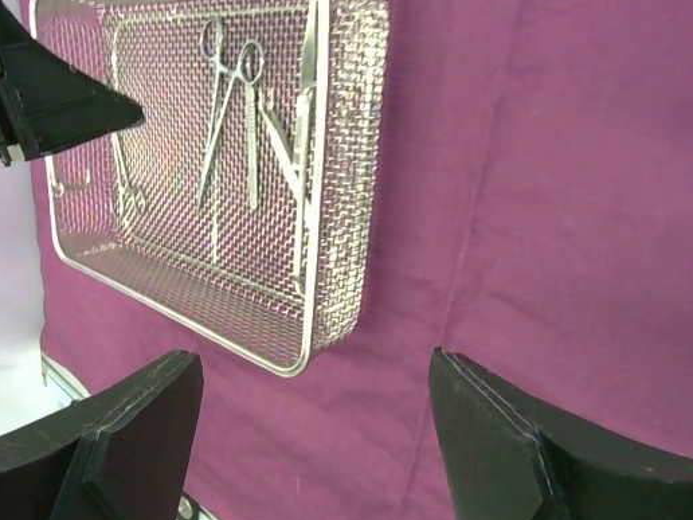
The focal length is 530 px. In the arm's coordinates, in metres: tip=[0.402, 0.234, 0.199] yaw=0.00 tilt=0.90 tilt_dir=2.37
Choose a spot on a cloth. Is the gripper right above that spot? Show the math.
Cloth: pixel (562, 230)
Where the gripper would land: (542, 251)
Gap right in the picture ≈ 0.009 m
Gap up in the picture ≈ 0.012 m
Picture right, in the arm's axes = (cos(yaw), sin(yaw)) = (cos(0.00), sin(0.00)) = (1.000, 0.000)
Picture up, in the arm's axes = (-sin(yaw), cos(yaw)) = (0.000, 1.000)
Move = gap right × picture right + gap up × picture up = 0.009 × (1.000, 0.000) + 0.012 × (0.000, 1.000) = (0.009, 0.012) m
Goal = tip + move = (0.402, 0.234) + (0.009, 0.012) = (0.411, 0.246) m
Length of the move = √(0.009² + 0.012²) = 0.015 m
Lined up (within 0.02 m)? 0.015 < 0.02, so yes
